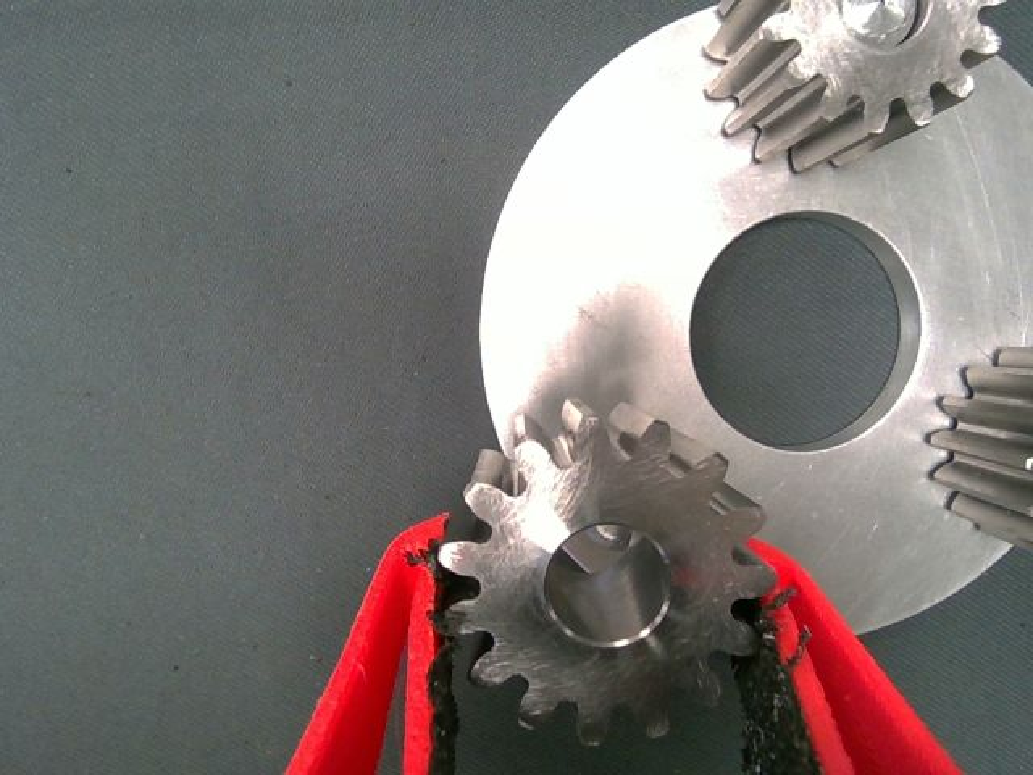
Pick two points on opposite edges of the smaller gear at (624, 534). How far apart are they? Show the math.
Real span ≈ 3.9 cm
Edge pixels: (547, 715), (669, 430)
Span in the image = √((669 - 547)² + (715 - 430)²) = 310 px
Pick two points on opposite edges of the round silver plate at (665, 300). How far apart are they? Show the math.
Real span ≈ 11.1 cm
Edge pixels: (488, 270), (986, 355)
Span in the image = √((986 - 488)² + (355 - 270)²) = 505 px
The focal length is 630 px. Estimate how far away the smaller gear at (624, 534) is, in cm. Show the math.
Distance = focal length · real span / span in the image = 630 · 3.9 / 310 = 7.9 cm
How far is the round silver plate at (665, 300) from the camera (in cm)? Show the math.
Distance = focal length · real span / span in the image = 630 · 11.1 / 505 = 13.8 cm
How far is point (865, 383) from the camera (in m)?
0.144
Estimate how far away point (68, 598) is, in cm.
14.0
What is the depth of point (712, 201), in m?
0.130
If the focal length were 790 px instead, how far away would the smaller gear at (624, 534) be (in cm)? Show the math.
Distance = focal length · real span / span in the image = 790 · 3.9 / 310 = 9.9 cm
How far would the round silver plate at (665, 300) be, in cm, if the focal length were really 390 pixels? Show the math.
Distance = focal length · real span / span in the image = 390 · 11.1 / 505 = 8.6 cm
